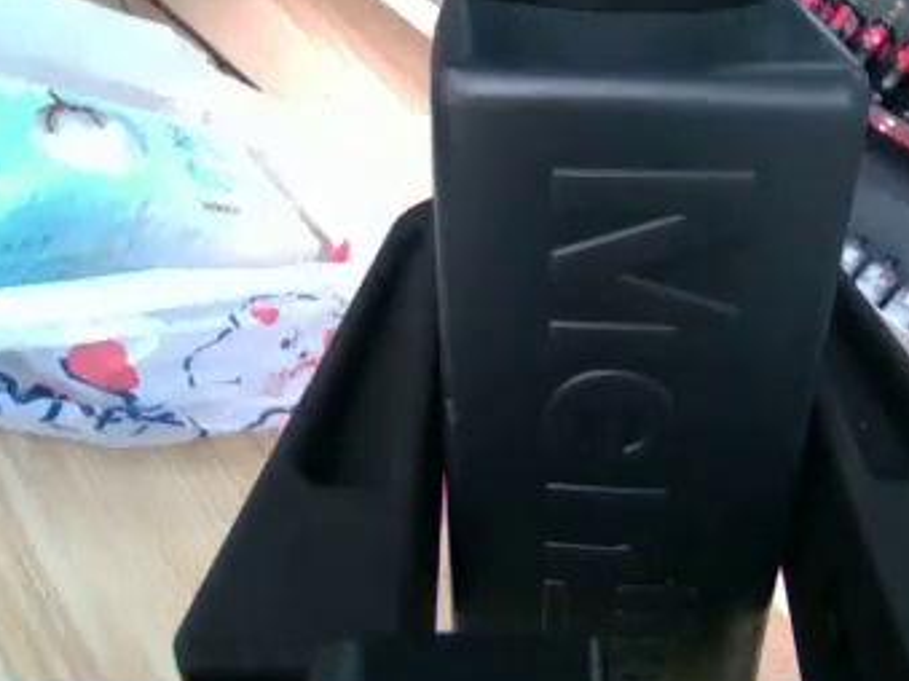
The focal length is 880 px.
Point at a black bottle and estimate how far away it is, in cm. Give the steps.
Pixel: (634, 325)
Edge pixels: (435, 229), (840, 247)
Size in the image = √((840 − 435)² + (247 − 229)²) = 405 px
Actual size ≈ 3.4 cm
Depth = focal length × actual size / size in the image = 880 × 3.4 / 405 = 7.4 cm
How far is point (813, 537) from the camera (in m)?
0.085
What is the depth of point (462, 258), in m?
0.074
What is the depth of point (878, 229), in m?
2.013
